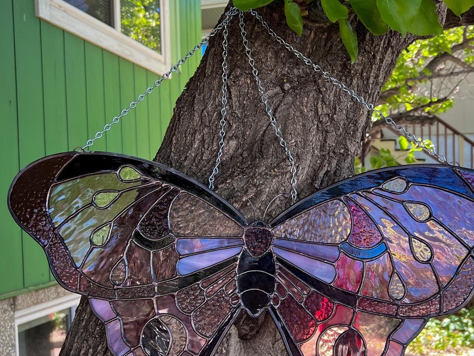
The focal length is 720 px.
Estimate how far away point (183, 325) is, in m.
0.859
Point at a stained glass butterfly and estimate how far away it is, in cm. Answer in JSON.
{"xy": [276, 269], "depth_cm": 84.9}
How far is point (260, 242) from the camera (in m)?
0.846
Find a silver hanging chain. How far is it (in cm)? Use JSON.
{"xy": [353, 94], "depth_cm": 92.3}
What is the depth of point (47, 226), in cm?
84.6
